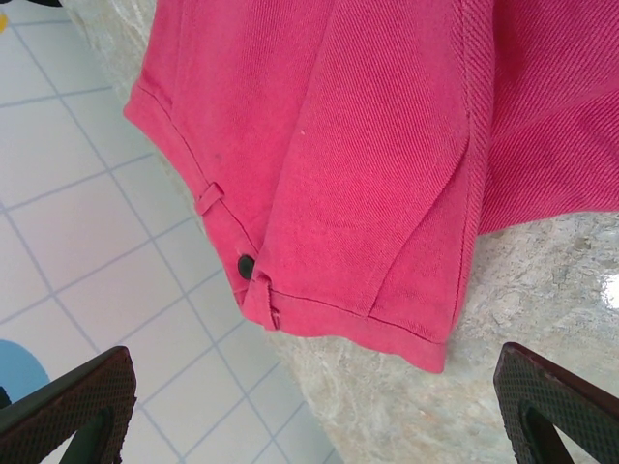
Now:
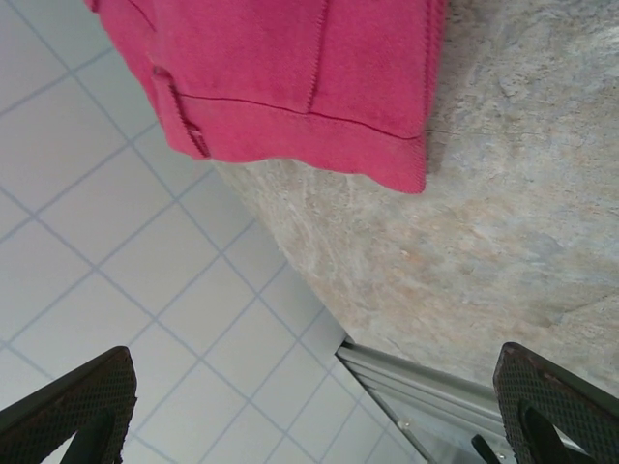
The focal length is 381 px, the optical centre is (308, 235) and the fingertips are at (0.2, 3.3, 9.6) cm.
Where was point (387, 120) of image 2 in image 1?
[423, 330]
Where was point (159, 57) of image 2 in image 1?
[266, 268]
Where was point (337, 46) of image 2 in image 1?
[394, 285]
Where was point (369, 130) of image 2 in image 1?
[410, 333]
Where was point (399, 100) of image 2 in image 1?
[433, 322]
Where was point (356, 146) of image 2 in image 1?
[397, 339]
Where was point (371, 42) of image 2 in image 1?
[418, 290]
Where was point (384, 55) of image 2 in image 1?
[426, 298]
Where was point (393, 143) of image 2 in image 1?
[425, 344]
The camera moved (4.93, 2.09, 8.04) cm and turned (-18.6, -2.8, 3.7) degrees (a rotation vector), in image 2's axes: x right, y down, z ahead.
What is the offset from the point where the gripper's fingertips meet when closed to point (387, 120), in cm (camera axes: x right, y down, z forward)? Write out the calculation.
Match in image 1: (423, 330)
Lens distortion: small
Without the rotation = (423, 330) rotated by (18.6, 2.8, -3.7) degrees = (443, 197)
Disparity in y = 197 - 120 = 77 px
Pixels from centre = 197 - 235 = -38 px
Depth = (focal length × move down - pixels from centre × move ahead) / disparity = (381 × 2.09 - (-38) × 8.04) / 77 = (796.29 - (-305.52)) / 77 = 1101.81 / 77 = 14.3 cm
Right of the camera = (x - centre x) × depth / focal length = (387 - 308) × 14.3 / 381 = 3.0 cm
Down from the camera = (y - centre y) × depth / focal length = (120 - 235) × 14.3 / 381 = -4.3 cm
Offset = (right, down, depth) - fingertips = (3.0, -4.3, 14.3) - (0.2, 3.3, 9.6) = (2.8, -7.6, 4.7) cm
Between the fingers? no
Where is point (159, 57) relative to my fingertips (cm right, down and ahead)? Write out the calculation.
Match in image 1: (266, 268)
Lens distortion: small
Without the rotation = (266, 268) rotated by (18.6, 2.8, -3.7) degrees = (282, 145)
Disparity in x = 282 - 159 = 123 px
Pixels from centre = 282 - 308 = -26 px
Depth = (focal length × move right - pixels from centre × move ahead) / disparity = (381 × 4.93 - (-26) × 8.04) / 123 = (1878.33 - (-209.04)) / 123 = 2087.37 / 123 = 17.0 cm
Right of the camera ≈ -6.8 cm
Down from the camera ≈ -8.1 cm
Offset = (right, down, depth) - fingertips = (-6.8, -8.1, 17.0) - (0.2, 3.3, 9.6) = (-7.0, -11.4, 7.4) cm
Between the fingers? no
